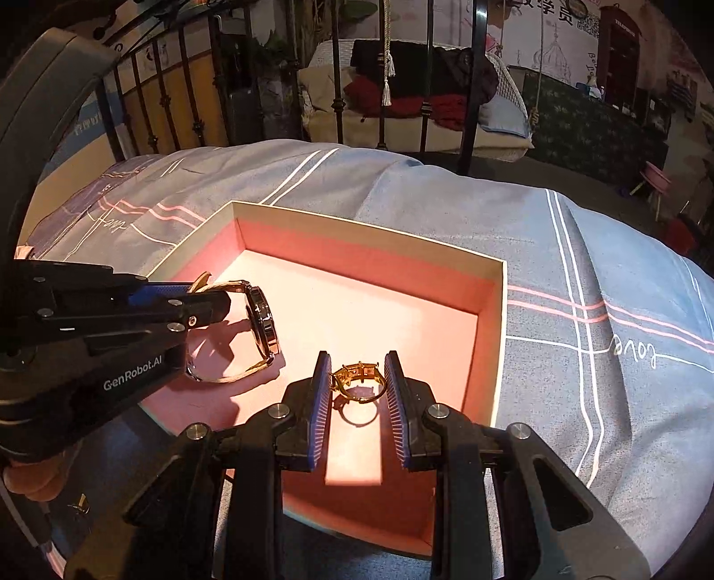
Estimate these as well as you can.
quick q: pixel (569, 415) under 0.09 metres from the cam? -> Nope.
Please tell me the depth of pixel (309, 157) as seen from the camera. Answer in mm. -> Approximately 308 millimetres.
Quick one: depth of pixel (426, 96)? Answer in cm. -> Roughly 54.6 centimetres from the viewpoint.
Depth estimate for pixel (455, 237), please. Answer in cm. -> It's 22.4 centimetres away.
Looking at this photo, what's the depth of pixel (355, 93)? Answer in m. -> 1.033 metres from the camera.
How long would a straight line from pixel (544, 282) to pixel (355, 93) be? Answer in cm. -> roughly 123.7 centimetres
